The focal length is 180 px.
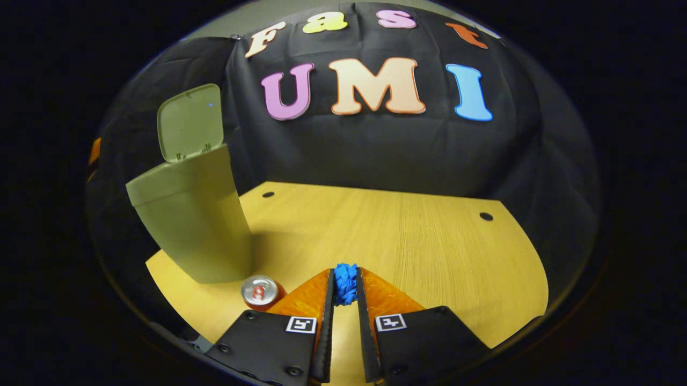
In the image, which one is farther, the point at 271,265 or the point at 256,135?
the point at 256,135

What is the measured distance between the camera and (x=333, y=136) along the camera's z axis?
0.640 meters

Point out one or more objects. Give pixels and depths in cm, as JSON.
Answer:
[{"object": "red pop can", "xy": [260, 292], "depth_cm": 16.1}, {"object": "bin", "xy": [193, 214], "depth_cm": 19.2}, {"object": "crumpled blue paper", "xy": [345, 283], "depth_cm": 13.0}, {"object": "wooden table", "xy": [408, 236], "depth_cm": 39.1}]

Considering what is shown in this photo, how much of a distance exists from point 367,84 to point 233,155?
0.872 metres

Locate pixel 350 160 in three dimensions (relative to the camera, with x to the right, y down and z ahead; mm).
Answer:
(46, -219, 666)

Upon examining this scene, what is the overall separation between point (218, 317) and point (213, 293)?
0.067 m

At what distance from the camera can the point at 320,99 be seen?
58.0cm

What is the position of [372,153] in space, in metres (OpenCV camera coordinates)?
(0.126, -0.238, 0.622)

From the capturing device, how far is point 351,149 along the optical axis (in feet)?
2.108

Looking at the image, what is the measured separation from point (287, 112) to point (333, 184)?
426 mm

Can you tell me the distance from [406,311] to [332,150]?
2.241 feet

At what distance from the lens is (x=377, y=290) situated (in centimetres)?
10.8

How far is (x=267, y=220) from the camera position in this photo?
49.0 centimetres

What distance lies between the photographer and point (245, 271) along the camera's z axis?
0.960 ft

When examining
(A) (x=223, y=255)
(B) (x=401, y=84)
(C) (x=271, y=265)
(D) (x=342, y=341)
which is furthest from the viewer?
(B) (x=401, y=84)

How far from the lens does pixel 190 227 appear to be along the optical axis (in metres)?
0.197

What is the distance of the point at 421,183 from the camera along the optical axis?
605 millimetres

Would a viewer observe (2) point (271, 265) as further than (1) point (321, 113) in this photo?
No
